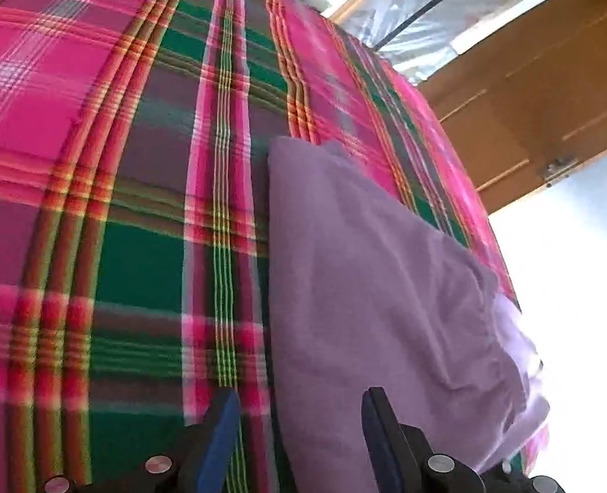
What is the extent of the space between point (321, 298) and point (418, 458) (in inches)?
4.13

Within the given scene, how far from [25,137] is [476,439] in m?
0.305

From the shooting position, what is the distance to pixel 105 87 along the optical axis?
0.167 metres

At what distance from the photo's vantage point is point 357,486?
0.408 ft

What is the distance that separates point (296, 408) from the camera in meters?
0.139

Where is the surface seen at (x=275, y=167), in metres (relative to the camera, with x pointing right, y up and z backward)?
(-0.016, 0.047, -0.205)

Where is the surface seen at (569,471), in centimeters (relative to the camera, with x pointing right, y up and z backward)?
(121.7, -94.2, -100.9)

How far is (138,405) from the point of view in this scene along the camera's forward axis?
0.107 m

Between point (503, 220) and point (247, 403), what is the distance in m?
1.758

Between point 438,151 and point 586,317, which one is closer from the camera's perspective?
point 438,151

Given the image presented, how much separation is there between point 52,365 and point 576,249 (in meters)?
1.738

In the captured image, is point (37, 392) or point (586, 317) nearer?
point (37, 392)

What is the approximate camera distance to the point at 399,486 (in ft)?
0.215

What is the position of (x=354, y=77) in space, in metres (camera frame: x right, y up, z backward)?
(0.068, 0.234, -0.445)

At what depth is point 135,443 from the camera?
0.099 meters

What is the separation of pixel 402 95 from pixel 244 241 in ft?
1.736

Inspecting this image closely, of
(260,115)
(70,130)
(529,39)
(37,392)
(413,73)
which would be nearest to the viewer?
(37,392)

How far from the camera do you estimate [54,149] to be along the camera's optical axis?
0.430 ft

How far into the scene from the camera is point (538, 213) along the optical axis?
1413 mm

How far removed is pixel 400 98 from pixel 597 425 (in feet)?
5.050

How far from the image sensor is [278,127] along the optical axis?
0.253 meters

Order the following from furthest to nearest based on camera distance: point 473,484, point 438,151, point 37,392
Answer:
point 438,151, point 37,392, point 473,484
